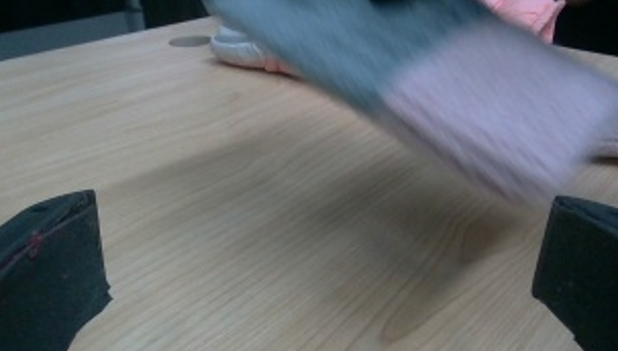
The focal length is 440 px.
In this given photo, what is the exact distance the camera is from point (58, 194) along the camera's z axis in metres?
0.23

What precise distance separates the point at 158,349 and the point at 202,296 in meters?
0.03

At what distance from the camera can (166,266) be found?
0.18 metres

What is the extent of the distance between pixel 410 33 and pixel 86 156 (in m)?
0.21

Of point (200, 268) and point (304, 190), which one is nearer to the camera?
point (200, 268)

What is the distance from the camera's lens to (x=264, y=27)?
148mm

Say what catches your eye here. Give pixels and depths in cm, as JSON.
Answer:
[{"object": "table", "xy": [182, 203], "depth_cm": 22.5}]

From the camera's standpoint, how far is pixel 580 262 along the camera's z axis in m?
0.08

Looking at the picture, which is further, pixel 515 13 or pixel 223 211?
pixel 515 13

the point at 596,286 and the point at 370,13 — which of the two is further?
the point at 370,13

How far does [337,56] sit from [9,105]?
0.32 m

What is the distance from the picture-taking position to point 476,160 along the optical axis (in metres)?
0.13

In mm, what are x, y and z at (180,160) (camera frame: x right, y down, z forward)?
(-78, -9, 264)

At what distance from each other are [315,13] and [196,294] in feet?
0.37

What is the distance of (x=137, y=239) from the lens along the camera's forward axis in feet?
0.65

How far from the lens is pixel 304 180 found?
0.25 m

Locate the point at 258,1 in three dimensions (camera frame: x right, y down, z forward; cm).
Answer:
(-1.8, -6.0, 15.5)

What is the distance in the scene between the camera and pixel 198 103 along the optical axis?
0.34 metres
